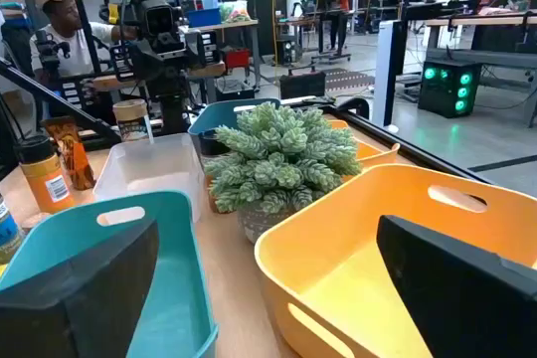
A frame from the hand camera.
Q1. Suppose the orange-labelled jar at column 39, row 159 is moved to where the green spiky plant now sits. Which way does it go in the image, left or right?
A1. right

Q2. Seen from the wrist camera, if the orange-labelled jar were carried over to a box held by the gripper, which way would the orange-labelled jar move, left or right?
A2. right

Q3. If this photo were printed as a transparency, would the teal tray at column 175, row 332 appear on the left or right when viewed face-up?
A3. left

